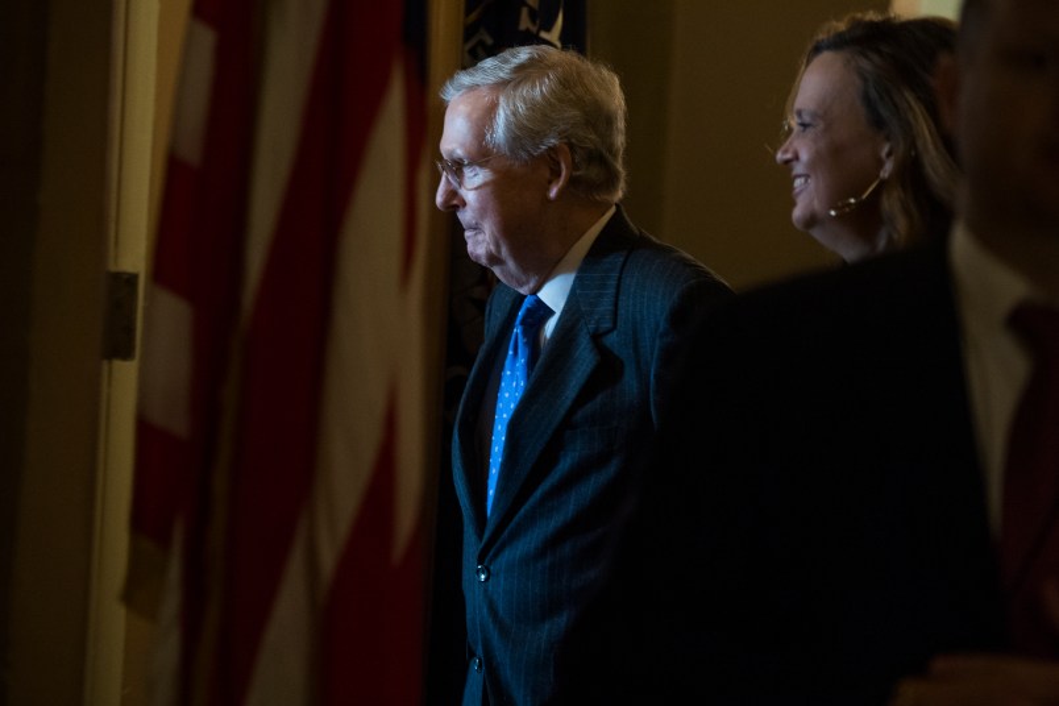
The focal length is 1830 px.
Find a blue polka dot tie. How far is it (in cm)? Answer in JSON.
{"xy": [515, 381], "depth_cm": 207.0}
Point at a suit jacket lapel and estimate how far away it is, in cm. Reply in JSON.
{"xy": [563, 361], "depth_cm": 198.4}
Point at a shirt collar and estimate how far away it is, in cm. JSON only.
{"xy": [569, 268], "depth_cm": 207.8}
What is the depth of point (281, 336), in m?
1.47
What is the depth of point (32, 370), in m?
1.87
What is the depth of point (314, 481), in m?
1.47
